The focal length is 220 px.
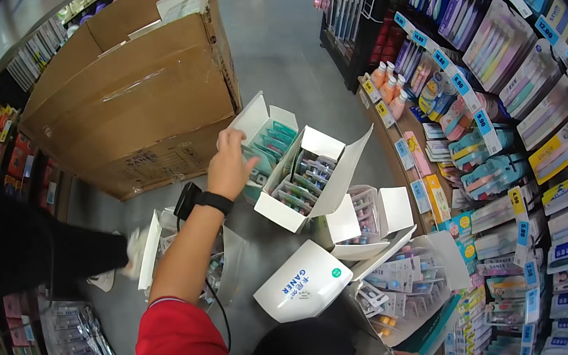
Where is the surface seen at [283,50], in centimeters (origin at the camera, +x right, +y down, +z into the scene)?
(-0.3, -69.8, 107.3)

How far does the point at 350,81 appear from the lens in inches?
34.80

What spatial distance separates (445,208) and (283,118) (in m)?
0.535

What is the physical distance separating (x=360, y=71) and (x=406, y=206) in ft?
2.024

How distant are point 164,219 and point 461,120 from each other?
0.828 meters

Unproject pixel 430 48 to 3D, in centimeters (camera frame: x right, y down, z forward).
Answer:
(39.7, -35.9, 43.1)

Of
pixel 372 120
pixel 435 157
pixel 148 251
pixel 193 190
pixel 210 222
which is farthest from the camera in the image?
pixel 372 120

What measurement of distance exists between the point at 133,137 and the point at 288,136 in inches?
15.96

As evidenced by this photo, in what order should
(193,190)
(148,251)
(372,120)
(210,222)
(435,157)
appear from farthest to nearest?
(372,120)
(435,157)
(148,251)
(193,190)
(210,222)

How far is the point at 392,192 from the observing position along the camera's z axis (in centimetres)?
45.7

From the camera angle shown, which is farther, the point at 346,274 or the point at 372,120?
the point at 372,120

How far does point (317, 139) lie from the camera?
0.532 metres

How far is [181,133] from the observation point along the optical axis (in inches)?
20.25

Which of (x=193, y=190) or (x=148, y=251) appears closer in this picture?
(x=193, y=190)

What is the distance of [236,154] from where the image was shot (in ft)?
1.275

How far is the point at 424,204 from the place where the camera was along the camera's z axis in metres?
0.571

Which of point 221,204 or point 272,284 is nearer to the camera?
point 221,204

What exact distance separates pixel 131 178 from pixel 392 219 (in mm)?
824

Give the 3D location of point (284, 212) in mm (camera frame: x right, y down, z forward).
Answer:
(1, 69, 439)

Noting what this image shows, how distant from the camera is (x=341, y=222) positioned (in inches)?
16.92

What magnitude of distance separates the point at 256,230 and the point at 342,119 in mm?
536

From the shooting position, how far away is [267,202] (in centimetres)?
44.7

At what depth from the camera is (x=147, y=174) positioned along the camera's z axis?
2.180 ft
